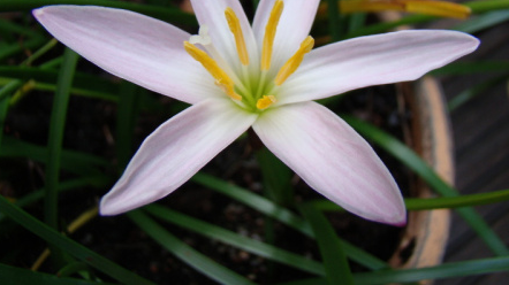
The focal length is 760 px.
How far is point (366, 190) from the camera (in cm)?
11.9
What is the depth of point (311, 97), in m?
0.131
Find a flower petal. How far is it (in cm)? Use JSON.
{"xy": [373, 62], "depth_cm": 12.9}
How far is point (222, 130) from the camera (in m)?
0.128
